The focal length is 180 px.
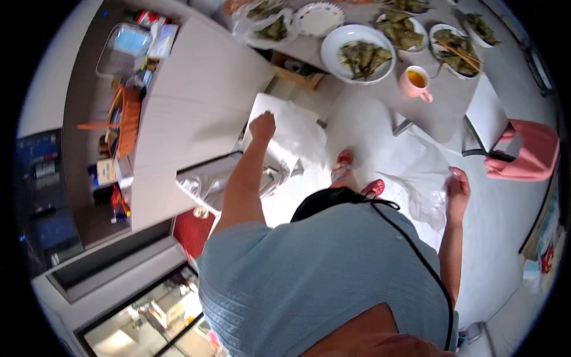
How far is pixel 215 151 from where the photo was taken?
1178mm

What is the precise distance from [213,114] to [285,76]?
1.850 feet

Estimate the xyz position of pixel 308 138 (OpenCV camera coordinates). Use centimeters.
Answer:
(5.9, -17.5, 68.5)

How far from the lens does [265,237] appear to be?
0.240 meters

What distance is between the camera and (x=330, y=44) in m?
0.507

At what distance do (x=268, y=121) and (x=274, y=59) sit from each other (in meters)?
0.800

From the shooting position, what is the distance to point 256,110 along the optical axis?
95.2 cm

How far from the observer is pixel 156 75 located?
0.518 m

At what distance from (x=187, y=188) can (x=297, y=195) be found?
840 millimetres

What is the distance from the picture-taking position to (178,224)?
2.311 m

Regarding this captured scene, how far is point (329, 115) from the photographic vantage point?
4.125ft

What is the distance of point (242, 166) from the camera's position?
0.455 meters

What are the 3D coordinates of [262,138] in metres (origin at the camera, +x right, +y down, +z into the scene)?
(-0.088, -0.131, 0.518)

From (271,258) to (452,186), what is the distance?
0.427 metres

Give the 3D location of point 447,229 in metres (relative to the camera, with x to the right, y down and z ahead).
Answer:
(0.373, 0.111, 0.317)

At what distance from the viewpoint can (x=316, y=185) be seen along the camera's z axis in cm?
133.6
